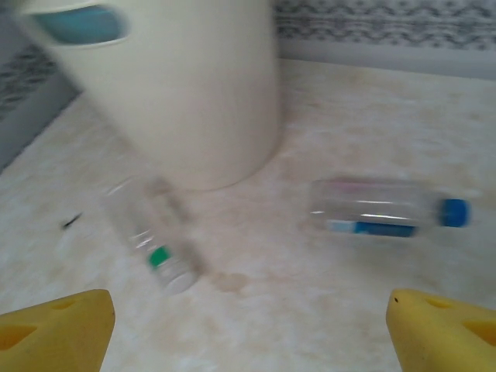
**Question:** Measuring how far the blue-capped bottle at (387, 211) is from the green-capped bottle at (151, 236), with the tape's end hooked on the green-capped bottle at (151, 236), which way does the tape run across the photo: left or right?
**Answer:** right

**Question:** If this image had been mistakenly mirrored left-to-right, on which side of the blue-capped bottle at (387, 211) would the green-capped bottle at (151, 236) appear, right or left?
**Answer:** right

